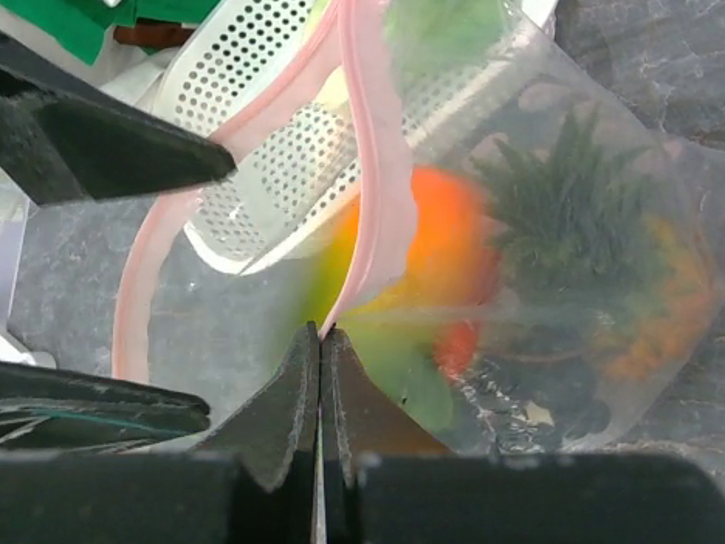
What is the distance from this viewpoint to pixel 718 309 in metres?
0.383

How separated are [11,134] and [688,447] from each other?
15.69 inches

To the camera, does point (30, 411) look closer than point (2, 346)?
Yes

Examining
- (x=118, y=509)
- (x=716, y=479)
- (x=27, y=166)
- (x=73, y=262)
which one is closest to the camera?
(x=118, y=509)

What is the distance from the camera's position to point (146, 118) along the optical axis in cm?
18.6

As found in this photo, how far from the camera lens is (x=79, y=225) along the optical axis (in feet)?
2.427

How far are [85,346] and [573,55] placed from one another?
1.972ft

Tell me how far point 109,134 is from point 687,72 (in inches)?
14.98

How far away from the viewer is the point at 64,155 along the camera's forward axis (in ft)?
0.626

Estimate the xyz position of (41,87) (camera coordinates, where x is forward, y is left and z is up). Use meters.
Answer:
(0.170, 0.094, 0.054)

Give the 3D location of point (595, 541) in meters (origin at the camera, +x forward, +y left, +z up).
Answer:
(0.032, -0.012, -0.014)

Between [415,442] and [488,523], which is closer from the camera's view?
[488,523]

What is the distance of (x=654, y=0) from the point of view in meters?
0.423

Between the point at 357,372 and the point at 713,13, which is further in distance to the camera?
the point at 713,13

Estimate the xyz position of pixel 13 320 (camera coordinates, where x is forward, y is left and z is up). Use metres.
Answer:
(0.795, 0.474, -0.065)

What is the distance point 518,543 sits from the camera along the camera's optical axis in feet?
0.104

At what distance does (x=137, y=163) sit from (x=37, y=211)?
2.313 feet

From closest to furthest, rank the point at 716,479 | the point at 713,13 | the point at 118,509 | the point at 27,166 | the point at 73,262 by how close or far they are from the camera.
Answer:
the point at 118,509, the point at 27,166, the point at 716,479, the point at 713,13, the point at 73,262

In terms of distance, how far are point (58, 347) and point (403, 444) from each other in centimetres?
76.1

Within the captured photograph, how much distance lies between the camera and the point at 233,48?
0.560m

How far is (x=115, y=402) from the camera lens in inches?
5.36

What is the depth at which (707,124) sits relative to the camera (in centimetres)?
39.8

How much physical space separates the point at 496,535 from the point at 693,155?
42.9 cm
